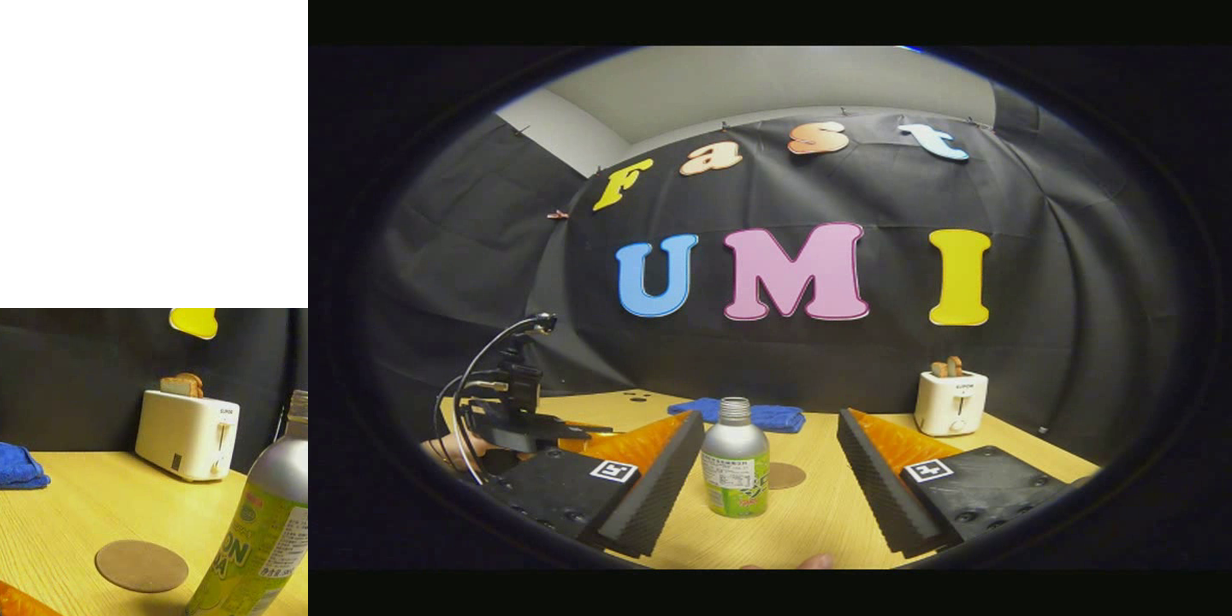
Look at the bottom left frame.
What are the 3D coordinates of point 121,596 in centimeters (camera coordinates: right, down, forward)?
(-1.4, 12.1, 25.7)

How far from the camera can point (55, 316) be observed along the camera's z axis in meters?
0.55

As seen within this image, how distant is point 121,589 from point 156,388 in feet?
1.96

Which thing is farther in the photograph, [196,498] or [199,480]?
[199,480]

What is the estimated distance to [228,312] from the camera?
797mm

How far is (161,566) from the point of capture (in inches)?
12.46

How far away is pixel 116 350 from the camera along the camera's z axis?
66.6 cm

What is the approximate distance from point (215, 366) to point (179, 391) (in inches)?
7.22

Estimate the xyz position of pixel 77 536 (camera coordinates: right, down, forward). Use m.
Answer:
(-0.078, 0.090, 0.353)

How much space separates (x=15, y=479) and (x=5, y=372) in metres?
0.24

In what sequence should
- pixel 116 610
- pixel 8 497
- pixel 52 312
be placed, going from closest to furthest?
pixel 116 610, pixel 8 497, pixel 52 312

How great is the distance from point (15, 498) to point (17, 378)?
0.920 feet

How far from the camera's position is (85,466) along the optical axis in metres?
0.65

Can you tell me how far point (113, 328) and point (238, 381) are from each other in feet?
1.41

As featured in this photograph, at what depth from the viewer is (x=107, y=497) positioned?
49.9 centimetres

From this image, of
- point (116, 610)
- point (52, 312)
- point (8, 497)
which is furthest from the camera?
point (52, 312)

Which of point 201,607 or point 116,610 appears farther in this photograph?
point 116,610

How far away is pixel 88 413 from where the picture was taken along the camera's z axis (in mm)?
699

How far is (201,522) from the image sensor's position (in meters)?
0.46

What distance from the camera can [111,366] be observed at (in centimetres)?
67.9

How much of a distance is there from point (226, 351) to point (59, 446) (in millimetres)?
521

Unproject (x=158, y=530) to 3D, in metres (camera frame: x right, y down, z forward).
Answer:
(0.011, 0.091, 0.412)

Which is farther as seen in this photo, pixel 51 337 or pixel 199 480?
pixel 199 480
